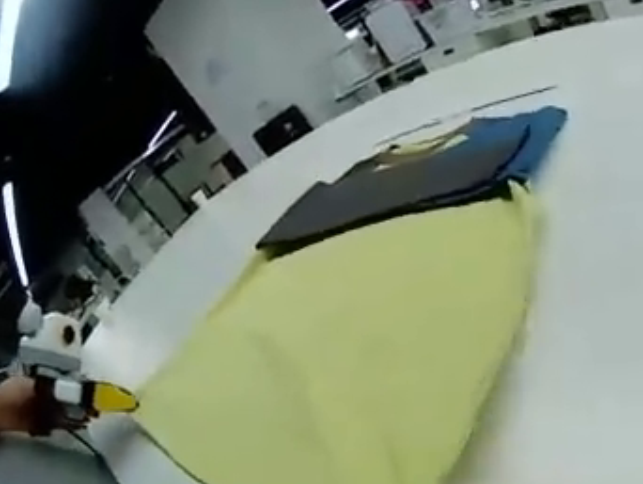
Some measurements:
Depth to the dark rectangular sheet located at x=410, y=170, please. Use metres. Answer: 0.395 m.
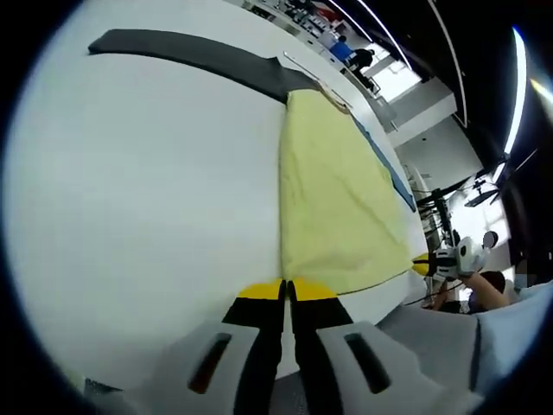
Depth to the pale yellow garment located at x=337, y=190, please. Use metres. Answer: 0.220 m.
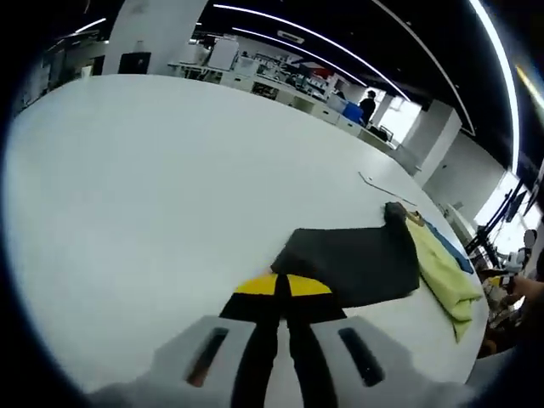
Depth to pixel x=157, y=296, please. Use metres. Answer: 0.084 m.
